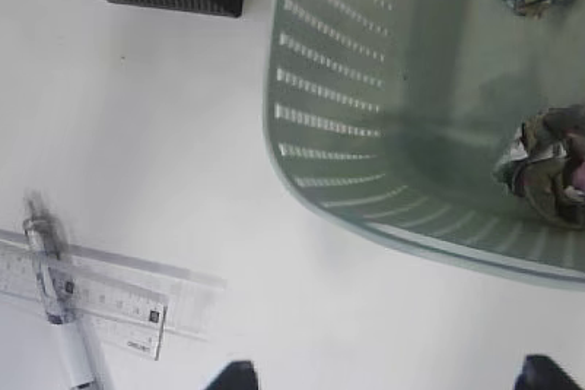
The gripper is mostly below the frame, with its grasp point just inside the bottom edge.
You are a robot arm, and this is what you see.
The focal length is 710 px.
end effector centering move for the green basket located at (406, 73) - 0.6 in right, 0.3 in up.
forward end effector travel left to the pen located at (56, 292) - 8.0 in.
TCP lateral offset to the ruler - 4.6 in left.
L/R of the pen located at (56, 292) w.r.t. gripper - Left.
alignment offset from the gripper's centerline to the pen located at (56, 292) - 5.9 in left, 3.8 in down.
